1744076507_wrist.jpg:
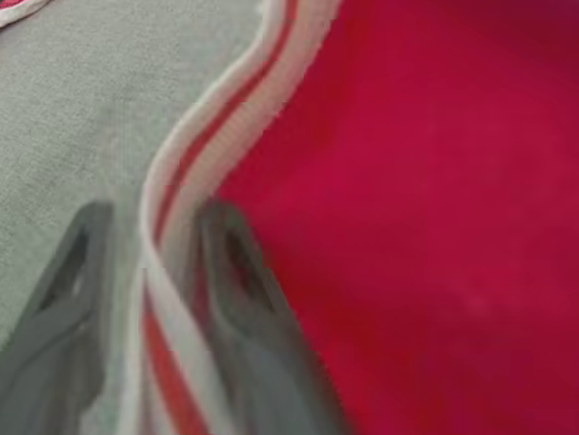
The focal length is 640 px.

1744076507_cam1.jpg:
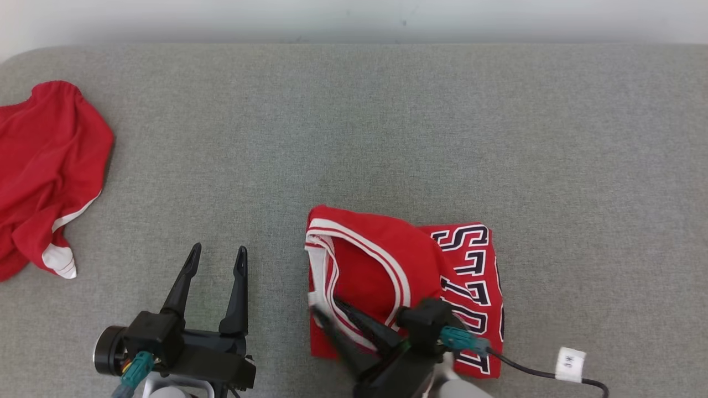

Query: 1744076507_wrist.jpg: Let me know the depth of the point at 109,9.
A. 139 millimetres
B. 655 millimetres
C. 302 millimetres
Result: C
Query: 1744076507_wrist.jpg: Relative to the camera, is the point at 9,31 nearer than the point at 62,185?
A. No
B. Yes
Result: A
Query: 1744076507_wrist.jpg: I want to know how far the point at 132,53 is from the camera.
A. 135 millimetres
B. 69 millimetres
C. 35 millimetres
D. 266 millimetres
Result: D
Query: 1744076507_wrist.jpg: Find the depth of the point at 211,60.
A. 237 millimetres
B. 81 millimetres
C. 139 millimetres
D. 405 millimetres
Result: A
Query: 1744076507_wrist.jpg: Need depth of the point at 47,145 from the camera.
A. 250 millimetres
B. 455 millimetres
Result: A
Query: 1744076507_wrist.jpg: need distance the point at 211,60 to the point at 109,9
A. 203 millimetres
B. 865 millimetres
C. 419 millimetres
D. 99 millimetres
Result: D
